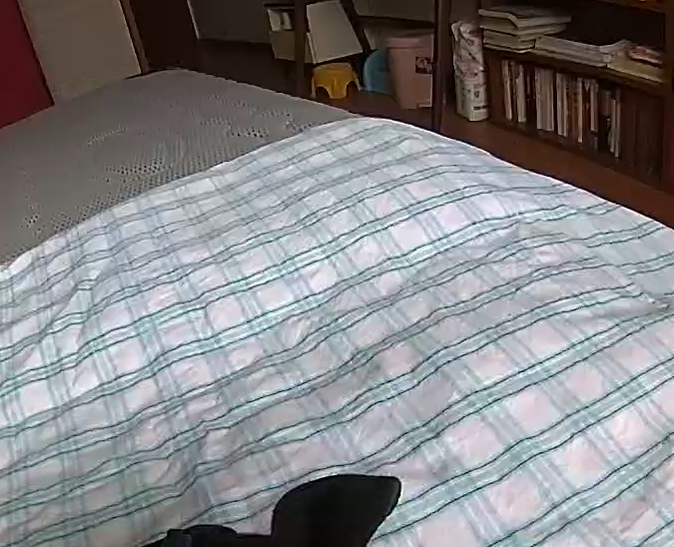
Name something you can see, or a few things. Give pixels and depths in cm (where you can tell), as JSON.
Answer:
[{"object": "bedspread", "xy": [462, 361], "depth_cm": 29.4}, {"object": "pants", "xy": [333, 521]}]

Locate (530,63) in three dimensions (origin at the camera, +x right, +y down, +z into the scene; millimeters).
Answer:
(705, -778, 2066)

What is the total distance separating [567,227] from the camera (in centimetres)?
40.7

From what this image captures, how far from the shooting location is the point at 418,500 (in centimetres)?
23.2

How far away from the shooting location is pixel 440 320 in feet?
1.06

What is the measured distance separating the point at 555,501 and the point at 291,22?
3388mm

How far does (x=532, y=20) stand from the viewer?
1940mm

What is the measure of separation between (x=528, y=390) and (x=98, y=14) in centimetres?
360.9

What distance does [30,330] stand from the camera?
1.245 ft

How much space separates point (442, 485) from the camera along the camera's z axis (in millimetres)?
236

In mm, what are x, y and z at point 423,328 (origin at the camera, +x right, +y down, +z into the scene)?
(46, 28, 321)

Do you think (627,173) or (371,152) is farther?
(627,173)

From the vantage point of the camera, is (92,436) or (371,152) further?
(371,152)

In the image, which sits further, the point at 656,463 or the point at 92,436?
the point at 92,436

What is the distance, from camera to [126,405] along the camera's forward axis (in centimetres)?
31.1

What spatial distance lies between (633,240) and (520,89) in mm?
1946

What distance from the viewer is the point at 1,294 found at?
1.386 ft

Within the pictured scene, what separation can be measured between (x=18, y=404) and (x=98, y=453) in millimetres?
81
